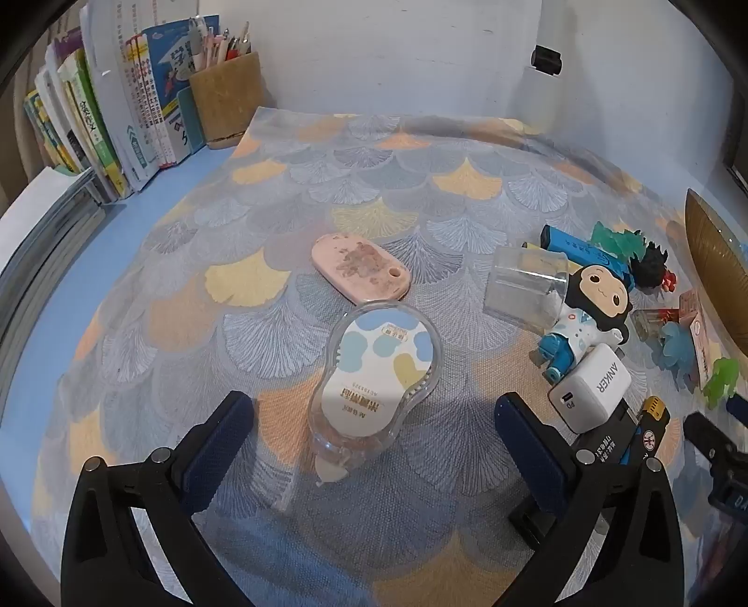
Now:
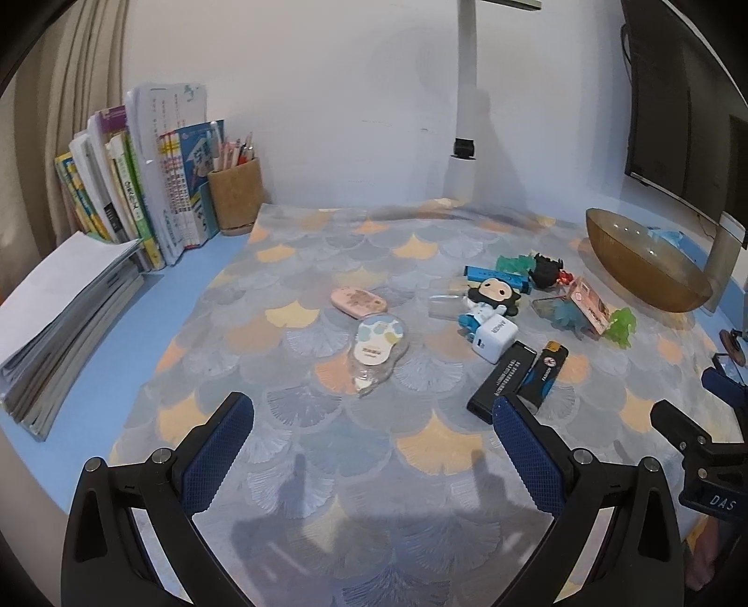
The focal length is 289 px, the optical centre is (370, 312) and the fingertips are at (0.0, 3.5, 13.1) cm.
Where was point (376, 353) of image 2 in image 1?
[367, 406]
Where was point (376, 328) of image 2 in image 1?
[379, 340]
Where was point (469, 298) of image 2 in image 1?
[561, 298]
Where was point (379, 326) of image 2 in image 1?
[387, 335]
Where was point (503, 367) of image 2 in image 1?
[594, 446]
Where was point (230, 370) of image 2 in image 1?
[141, 377]
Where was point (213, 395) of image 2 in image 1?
[117, 417]
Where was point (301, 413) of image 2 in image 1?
[220, 496]
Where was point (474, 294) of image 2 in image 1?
[573, 293]
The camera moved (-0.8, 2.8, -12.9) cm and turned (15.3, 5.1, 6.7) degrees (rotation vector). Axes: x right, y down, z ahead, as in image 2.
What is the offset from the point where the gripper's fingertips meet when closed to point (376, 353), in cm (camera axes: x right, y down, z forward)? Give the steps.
In image 1: (367, 406)
Lens distortion: small
Corrected for the turn = (367, 406) rotated by (-15.3, -5.1, -6.7) degrees = (356, 504)
Shift in y = 504 - 353 = 151 px
Pixels from centre = 504 - 312 = 192 px
Depth = (focal length * move down - pixels from centre * move ahead) / shift = (289 * 2.8 - 192 * (-12.9)) / 151 = (809.2 - (-2476.8)) / 151 = 3286 / 151 = 21.8 cm
Right of the camera = (x - centre x) * depth / focal length = (376 - 370) * 21.8 / 289 = 0.5 cm
Down from the camera = (y - centre y) * depth / focal length = (353 - 312) * 21.8 / 289 = 3.1 cm
Offset = (right, down, depth) - fingertips = (0.5, 3.1, 21.8) - (0.0, 3.5, 13.1) = (0.5, -0.4, 8.7) cm
If I closed now, would that point be between the fingertips? no
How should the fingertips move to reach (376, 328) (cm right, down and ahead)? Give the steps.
In image 1: (379, 340)
Lens distortion: small
Corrected for the turn = (379, 340) rotated by (-15.3, -5.1, -6.7) degrees = (361, 422)
Shift in y = 422 - 328 = 94 px
Pixels from centre = 422 - 312 = 110 px
Depth = (focal length * move down - pixels from centre * move ahead) / shift = (289 * 2.8 - 110 * (-12.9)) / 94 = (809.2 - (-1419)) / 94 = 2228.2 / 94 = 23.7 cm
Right of the camera = (x - centre x) * depth / focal length = (376 - 370) * 23.7 / 289 = 0.5 cm
Down from the camera = (y - centre y) * depth / focal length = (328 - 312) * 23.7 / 289 = 1.3 cm
Offset = (right, down, depth) - fingertips = (0.5, 1.3, 23.7) - (0.0, 3.5, 13.1) = (0.5, -2.2, 10.6) cm
If I closed now, would that point be between the fingertips? no
